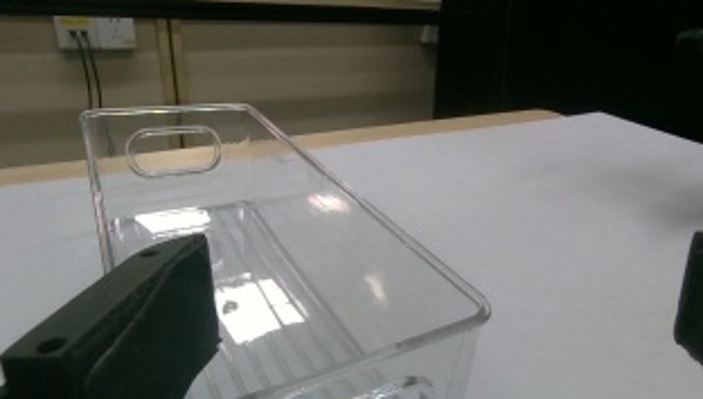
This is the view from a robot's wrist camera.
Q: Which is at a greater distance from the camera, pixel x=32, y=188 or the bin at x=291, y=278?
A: pixel x=32, y=188
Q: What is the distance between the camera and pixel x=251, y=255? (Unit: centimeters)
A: about 30.4 cm
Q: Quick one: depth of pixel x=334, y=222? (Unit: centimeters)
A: about 23.3 cm
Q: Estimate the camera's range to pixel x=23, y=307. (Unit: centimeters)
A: about 26.0 cm
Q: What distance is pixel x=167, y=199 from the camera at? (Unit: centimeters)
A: about 34.6 cm
